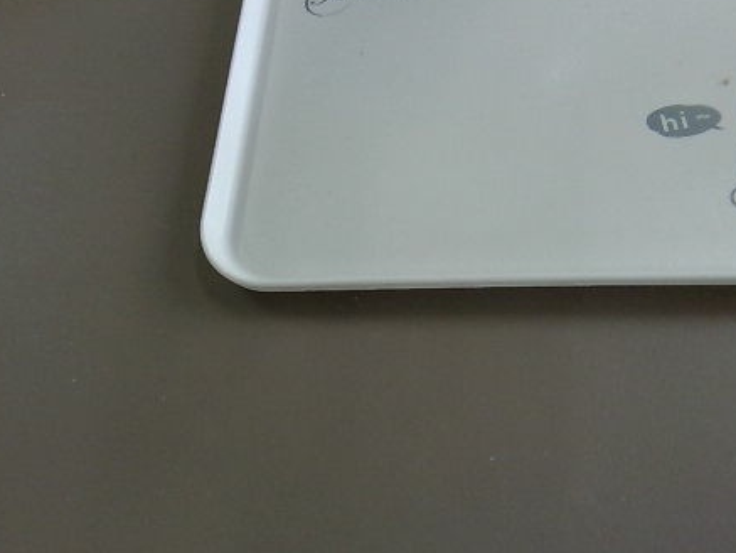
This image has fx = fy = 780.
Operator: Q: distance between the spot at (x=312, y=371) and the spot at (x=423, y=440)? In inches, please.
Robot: 2.1 in.
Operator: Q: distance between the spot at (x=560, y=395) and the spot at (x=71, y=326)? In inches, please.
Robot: 8.5 in.
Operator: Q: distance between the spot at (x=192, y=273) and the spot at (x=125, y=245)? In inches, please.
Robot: 1.6 in.
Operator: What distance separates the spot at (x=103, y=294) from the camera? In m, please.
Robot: 0.352 m.
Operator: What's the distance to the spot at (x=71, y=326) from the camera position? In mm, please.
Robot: 348 mm.
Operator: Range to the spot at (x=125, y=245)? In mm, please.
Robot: 362 mm.
